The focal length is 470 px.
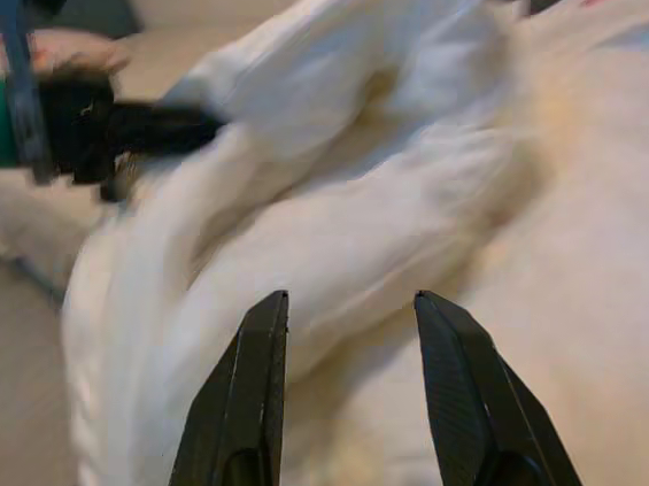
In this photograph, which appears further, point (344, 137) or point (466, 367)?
point (344, 137)

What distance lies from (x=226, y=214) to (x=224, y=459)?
0.535 ft

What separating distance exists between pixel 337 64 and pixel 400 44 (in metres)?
0.03

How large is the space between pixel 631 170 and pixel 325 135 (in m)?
0.17

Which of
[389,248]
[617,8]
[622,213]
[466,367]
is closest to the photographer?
[466,367]

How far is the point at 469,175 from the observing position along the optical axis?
0.680 feet

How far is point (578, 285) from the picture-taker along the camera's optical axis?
19.9 centimetres

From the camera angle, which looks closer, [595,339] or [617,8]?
[595,339]

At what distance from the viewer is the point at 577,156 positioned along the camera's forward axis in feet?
0.92

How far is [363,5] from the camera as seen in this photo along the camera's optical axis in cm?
22.3

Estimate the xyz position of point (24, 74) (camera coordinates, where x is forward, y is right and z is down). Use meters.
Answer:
(0.206, -0.135, -0.076)

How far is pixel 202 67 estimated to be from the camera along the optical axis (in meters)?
0.25

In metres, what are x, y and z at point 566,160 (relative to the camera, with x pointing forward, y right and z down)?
(0.282, 0.144, -0.049)

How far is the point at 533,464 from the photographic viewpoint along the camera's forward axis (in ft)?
0.21

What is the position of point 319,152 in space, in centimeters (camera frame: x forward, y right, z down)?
(26.1, -0.3, -5.1)

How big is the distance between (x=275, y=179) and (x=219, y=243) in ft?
0.20

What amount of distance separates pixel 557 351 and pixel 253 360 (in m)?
0.14

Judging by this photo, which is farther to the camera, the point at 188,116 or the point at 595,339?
the point at 188,116

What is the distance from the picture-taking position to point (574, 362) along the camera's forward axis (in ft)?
0.57

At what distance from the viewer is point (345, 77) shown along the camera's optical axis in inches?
9.39

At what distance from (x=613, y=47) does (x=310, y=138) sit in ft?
1.07

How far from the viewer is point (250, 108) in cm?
24.5

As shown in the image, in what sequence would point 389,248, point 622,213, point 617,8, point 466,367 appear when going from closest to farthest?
point 466,367 < point 389,248 < point 622,213 < point 617,8
